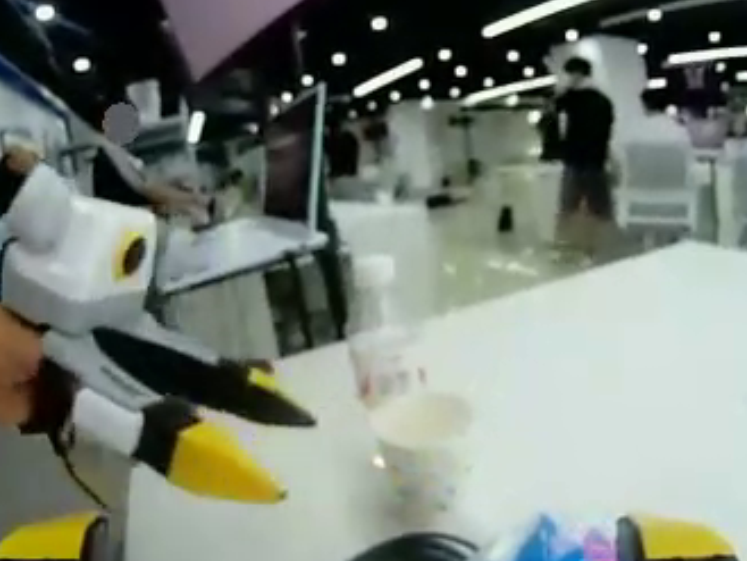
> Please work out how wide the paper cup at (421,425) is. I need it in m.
0.056 m.
